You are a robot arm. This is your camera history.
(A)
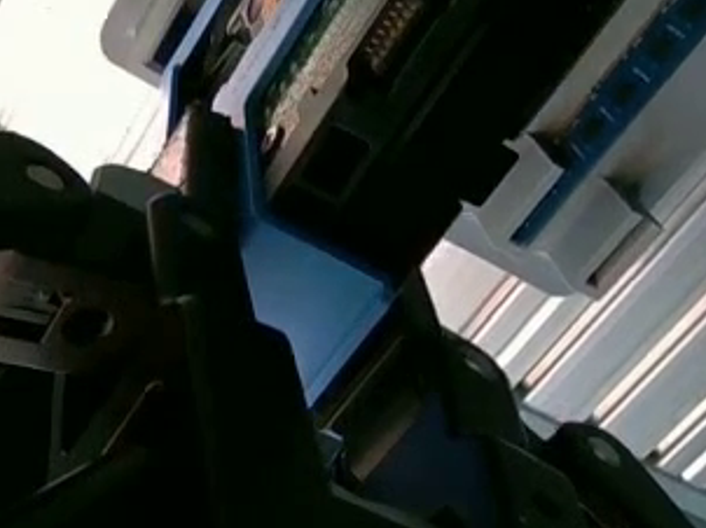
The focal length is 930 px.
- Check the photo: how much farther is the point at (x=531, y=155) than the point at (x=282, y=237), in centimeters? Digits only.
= 21
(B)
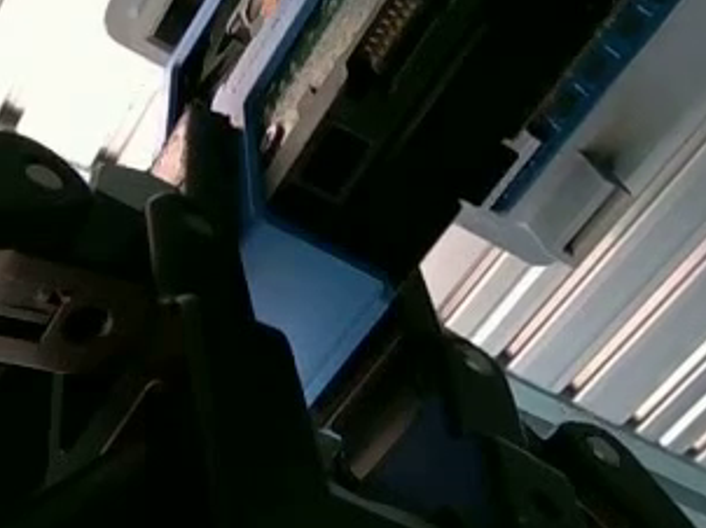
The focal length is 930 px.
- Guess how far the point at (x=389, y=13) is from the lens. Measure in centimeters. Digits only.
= 12
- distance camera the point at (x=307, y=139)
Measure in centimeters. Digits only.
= 12
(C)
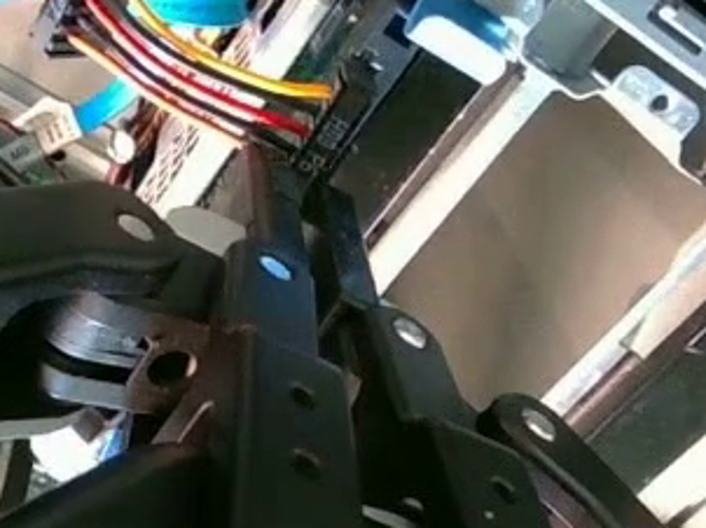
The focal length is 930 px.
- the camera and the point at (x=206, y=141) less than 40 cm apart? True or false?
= True.
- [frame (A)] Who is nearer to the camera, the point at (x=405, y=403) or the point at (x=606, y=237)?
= point at (x=405, y=403)
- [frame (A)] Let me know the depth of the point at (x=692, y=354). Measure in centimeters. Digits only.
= 41
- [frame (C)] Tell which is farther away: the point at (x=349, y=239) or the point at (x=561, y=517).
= point at (x=349, y=239)
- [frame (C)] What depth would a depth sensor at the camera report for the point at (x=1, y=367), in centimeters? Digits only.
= 10
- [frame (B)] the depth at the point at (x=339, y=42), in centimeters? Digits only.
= 13
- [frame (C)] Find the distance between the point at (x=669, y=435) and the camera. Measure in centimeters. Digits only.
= 18
